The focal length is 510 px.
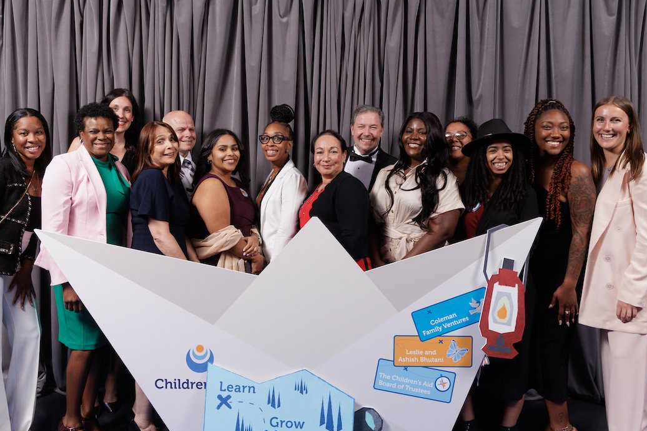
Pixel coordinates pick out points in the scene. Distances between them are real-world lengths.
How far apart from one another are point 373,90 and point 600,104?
1.23 meters

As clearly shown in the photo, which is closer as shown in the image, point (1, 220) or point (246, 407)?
point (246, 407)

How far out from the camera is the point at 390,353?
1.89 metres

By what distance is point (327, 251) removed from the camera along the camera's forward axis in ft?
6.00

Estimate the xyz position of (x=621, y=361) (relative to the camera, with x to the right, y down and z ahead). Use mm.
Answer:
(1255, 615, 2209)

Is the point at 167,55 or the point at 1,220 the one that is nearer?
the point at 1,220

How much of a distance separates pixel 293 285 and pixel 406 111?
1630 millimetres

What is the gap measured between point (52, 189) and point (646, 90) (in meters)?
3.17

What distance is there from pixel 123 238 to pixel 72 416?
862 millimetres

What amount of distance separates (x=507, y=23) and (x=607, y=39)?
1.84ft

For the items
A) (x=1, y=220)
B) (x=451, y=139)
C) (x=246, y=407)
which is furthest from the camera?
(x=451, y=139)

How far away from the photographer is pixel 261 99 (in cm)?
303

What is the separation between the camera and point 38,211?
7.99 feet

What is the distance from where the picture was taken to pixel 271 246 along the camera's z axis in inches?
98.4

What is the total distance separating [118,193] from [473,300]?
1.62m

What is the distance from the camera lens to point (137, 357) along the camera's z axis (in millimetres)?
1919

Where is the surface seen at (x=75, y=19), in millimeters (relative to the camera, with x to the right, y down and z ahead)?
(-1493, -1179, 3019)

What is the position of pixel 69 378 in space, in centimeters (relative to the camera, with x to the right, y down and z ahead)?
(-118, 76, 236)

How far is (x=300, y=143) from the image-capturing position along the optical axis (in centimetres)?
310

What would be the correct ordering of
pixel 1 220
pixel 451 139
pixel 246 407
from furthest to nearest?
pixel 451 139, pixel 1 220, pixel 246 407

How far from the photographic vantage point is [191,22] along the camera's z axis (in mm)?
3011

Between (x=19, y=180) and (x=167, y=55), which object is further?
(x=167, y=55)

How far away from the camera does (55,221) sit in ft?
7.10
